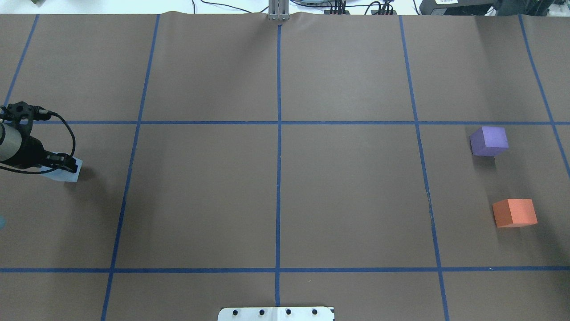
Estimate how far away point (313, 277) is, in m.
0.754
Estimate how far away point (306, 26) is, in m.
1.028
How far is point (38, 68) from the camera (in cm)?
95.1
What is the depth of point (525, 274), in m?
0.766
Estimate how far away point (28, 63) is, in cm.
96.0
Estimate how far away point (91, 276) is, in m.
0.744
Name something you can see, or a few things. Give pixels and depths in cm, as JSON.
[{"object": "blue tape line", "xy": [557, 137], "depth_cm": 89.4}, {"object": "white metal base plate", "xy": [278, 314], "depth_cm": 71.0}, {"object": "purple foam block", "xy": [487, 141], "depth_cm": 82.2}, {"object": "orange foam block", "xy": [508, 213], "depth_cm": 75.5}, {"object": "black background equipment", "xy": [502, 8], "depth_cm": 114.3}, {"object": "blue tape line", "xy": [2, 269], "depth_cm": 74.3}]
